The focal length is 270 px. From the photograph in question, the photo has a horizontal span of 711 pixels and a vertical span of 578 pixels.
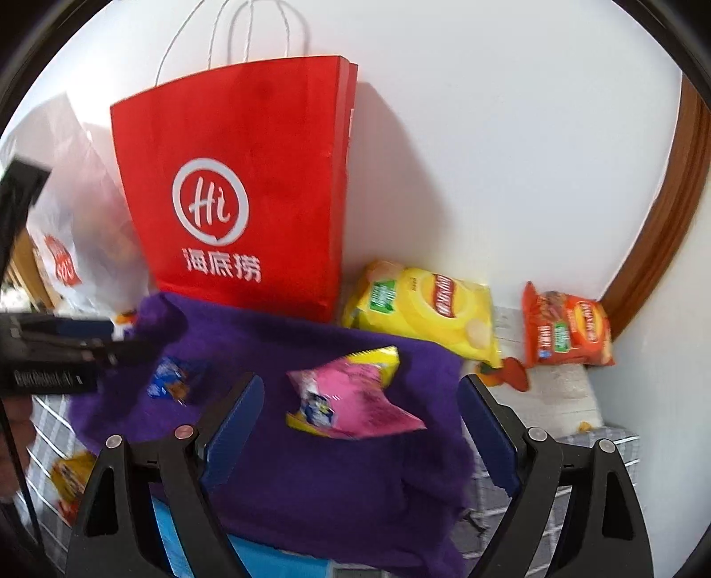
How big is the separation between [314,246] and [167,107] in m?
0.182

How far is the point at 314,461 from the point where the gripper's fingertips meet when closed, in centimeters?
12.7

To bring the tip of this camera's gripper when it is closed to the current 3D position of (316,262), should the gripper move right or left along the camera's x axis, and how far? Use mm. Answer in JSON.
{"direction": "left", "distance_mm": 39}

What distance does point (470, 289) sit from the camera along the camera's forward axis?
329 mm

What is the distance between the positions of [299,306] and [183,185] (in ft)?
0.534

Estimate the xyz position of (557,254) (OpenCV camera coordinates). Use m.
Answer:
(0.281, -0.068, 0.315)

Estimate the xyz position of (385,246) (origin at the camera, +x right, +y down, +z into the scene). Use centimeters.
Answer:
(3.0, -6.9, 34.0)

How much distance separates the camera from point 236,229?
0.709 feet

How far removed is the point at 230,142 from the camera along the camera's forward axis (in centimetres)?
16.3

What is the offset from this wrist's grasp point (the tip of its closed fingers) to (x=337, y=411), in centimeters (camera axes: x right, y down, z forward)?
(-1.8, 4.3, 5.9)

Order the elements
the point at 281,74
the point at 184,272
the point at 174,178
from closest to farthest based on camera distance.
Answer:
the point at 281,74 → the point at 174,178 → the point at 184,272

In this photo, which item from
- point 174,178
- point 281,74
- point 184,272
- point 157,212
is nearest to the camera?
point 281,74

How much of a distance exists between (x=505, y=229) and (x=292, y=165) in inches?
10.44

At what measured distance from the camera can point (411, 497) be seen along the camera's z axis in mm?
176

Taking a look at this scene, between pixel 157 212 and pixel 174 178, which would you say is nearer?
pixel 174 178

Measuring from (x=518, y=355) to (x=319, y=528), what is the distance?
1.013 ft

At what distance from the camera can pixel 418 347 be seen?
268 mm

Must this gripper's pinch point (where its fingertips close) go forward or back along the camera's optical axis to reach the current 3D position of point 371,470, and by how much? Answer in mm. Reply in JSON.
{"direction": "forward", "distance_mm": 68}

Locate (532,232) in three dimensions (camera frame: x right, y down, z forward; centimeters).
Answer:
(22.4, -9.1, 30.0)

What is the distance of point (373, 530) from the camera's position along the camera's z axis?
159 mm

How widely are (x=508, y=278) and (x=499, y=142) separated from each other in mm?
195

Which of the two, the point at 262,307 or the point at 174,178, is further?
the point at 262,307

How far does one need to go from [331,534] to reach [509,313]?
0.373m

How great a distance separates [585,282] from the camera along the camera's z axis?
1.106 feet

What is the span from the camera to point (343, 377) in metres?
0.202

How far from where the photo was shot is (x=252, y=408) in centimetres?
9.0

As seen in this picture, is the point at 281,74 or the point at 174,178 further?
the point at 174,178
